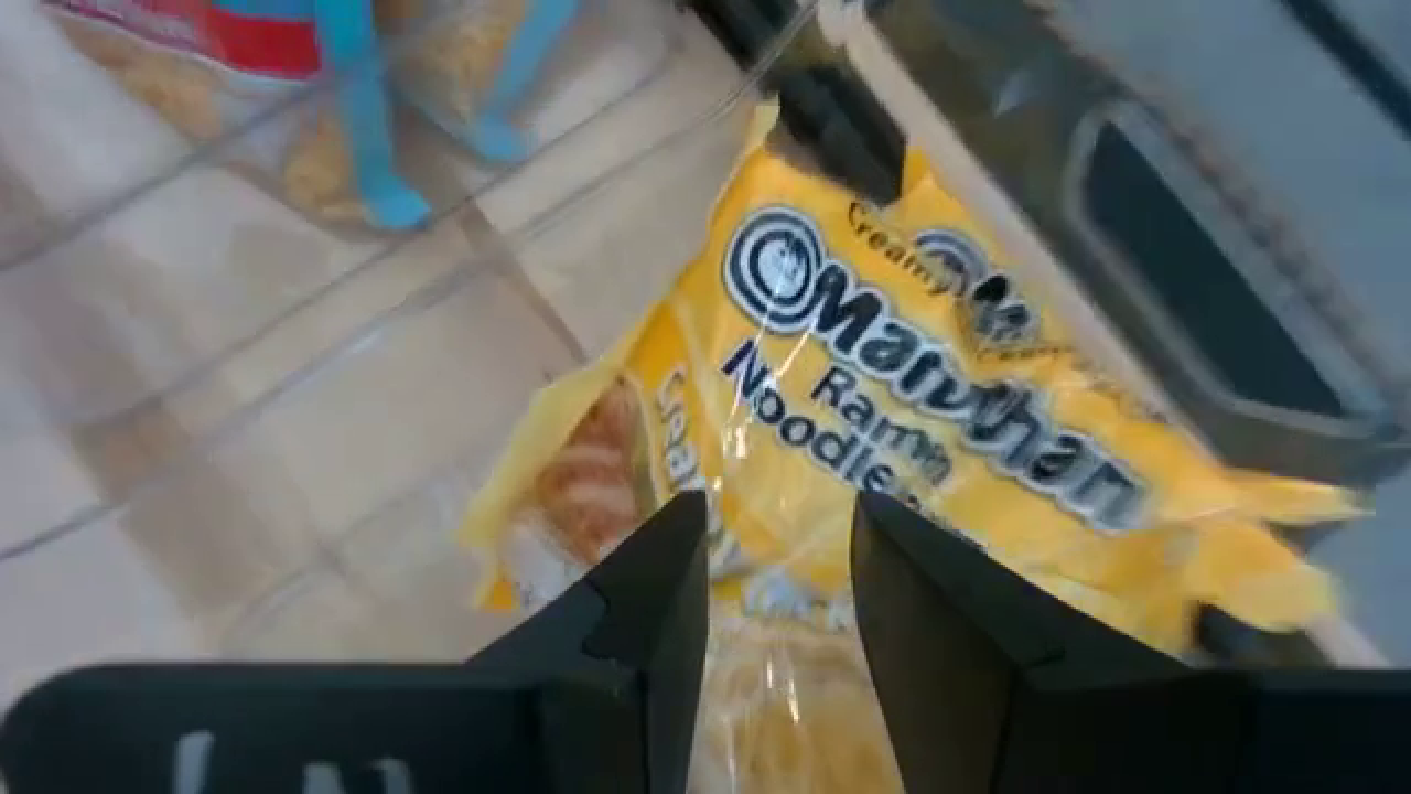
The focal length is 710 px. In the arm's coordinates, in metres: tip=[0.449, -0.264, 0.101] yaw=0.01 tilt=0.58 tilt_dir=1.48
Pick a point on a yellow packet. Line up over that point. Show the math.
Yellow packet: pixel (927, 442)
Going straight down, the gripper lands at: (767, 532)
Offset right in the image: about 0.031 m
Offset up in the image: about 0.018 m
Image right, in the arm's axes = (cos(yaw), sin(yaw)) = (cos(0.01), sin(0.01)) = (1.000, 0.010)
Image up, in the arm's axes = (-sin(yaw), cos(yaw)) = (-0.010, 1.000)
Move = offset right * image right + offset up * image up = 0.031 * (1.000, 0.010) + 0.018 * (-0.010, 1.000) = (0.031, 0.018) m
Goal = tip + move = (0.449, -0.264) + (0.031, 0.018) = (0.480, -0.246) m
Length of the move = sqrt(0.031^2 + 0.018^2) = 0.036 m
Lined up before moving (within 0.02 m)? 0.036 >= 0.02, so no
